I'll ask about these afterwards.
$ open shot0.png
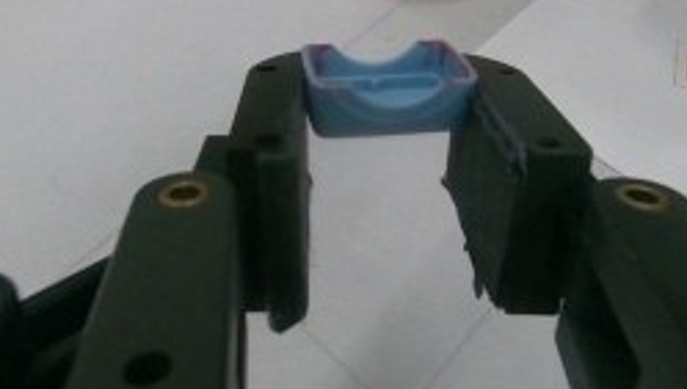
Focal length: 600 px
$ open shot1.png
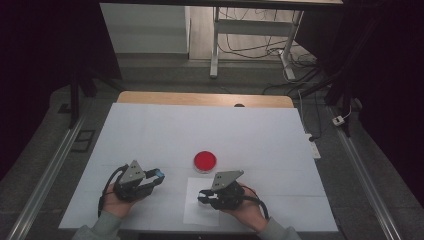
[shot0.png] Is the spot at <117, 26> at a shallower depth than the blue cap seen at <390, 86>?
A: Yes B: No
B
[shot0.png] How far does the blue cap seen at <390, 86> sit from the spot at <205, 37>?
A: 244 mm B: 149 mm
B
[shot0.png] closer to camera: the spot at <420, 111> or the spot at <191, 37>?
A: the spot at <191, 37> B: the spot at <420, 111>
B
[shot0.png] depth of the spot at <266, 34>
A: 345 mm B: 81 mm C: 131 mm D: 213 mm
D
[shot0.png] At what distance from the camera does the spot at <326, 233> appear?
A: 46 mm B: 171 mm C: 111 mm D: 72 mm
B
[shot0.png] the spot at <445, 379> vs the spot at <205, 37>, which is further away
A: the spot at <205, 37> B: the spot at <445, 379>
A
